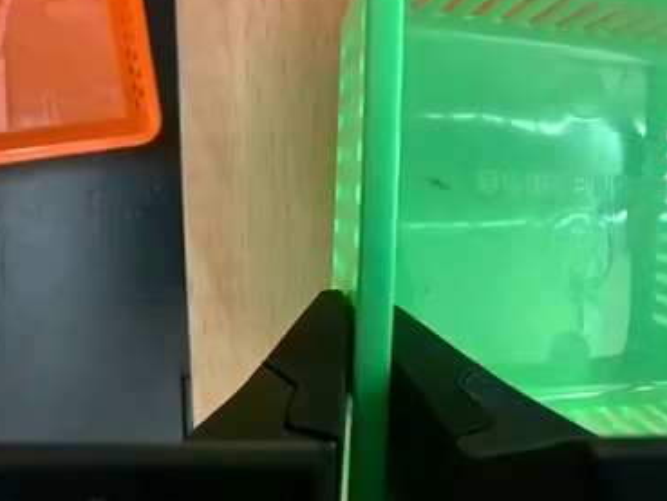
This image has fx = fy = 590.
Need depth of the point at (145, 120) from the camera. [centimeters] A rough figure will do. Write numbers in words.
Twenty-two centimetres.
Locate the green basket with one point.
(581, 189)
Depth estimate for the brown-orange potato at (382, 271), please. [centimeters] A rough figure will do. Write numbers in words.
Not in frame.
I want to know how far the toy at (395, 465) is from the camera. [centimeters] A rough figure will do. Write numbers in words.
Toy not visible.
